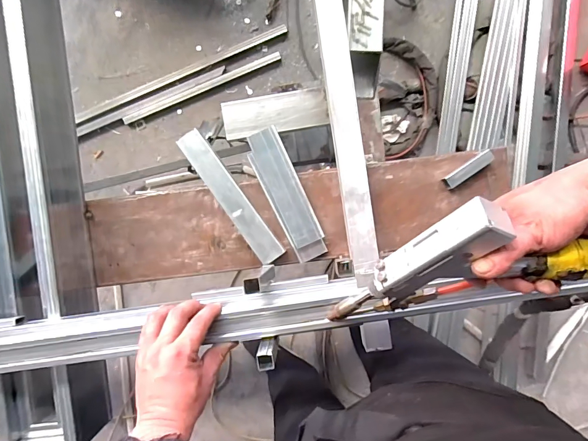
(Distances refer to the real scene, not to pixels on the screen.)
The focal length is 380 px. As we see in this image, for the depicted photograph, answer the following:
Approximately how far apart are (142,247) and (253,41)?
36.08 inches

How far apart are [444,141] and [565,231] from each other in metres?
1.003

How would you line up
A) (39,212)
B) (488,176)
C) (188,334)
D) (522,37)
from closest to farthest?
(188,334) < (39,212) < (488,176) < (522,37)

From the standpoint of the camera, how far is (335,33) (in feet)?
1.885

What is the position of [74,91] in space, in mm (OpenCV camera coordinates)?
(-721, -425, 1237)

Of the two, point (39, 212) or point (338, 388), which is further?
point (338, 388)

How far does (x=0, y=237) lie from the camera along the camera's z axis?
553 mm

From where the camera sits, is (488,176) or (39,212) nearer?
(39,212)

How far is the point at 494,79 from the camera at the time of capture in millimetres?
1246

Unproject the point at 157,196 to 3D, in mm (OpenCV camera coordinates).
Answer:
(-228, -40, 630)

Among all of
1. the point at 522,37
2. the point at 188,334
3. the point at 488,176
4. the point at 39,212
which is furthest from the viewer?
the point at 522,37

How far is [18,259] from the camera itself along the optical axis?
23.42 inches

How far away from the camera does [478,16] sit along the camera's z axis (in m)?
1.250

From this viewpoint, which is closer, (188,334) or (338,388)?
(188,334)

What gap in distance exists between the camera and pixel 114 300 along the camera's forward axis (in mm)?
1313

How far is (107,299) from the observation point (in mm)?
1329

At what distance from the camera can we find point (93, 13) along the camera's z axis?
128.7 centimetres

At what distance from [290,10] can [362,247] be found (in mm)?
1015

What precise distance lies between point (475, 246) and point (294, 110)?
535mm

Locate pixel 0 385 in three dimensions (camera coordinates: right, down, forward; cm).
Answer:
(-41.5, 23.3, 53.3)

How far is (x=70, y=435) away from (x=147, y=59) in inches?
45.22

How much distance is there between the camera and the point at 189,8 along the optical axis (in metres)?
1.277

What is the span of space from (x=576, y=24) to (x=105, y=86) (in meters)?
1.559
